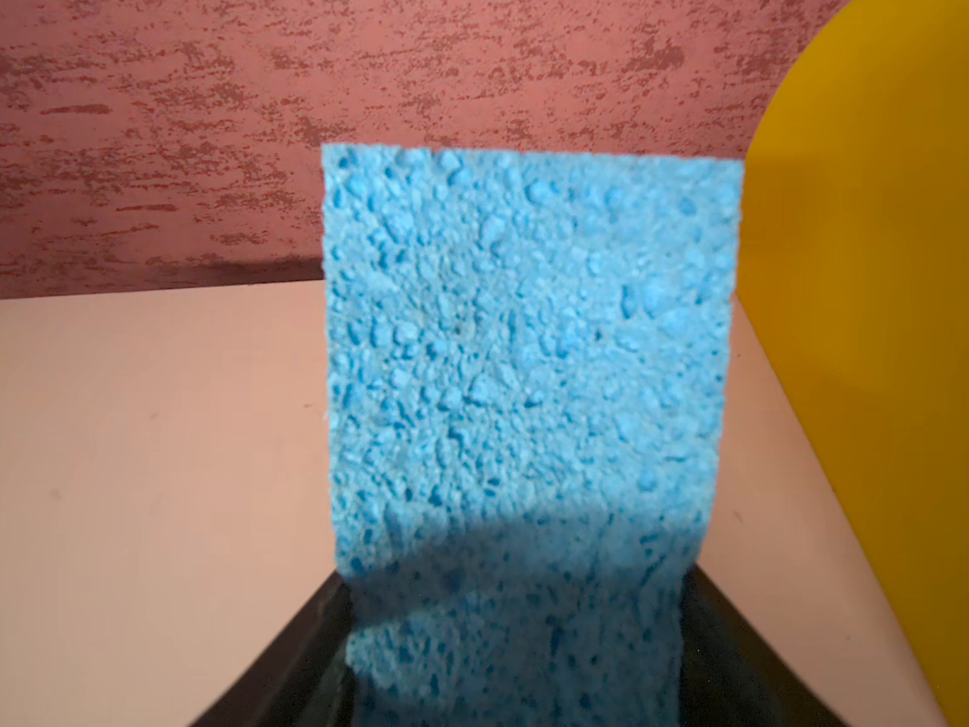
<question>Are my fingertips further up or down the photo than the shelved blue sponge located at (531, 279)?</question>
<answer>down</answer>
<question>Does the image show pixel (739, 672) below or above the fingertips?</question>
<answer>below</answer>
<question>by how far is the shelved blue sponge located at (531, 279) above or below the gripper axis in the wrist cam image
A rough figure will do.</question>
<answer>up by 6 cm</answer>
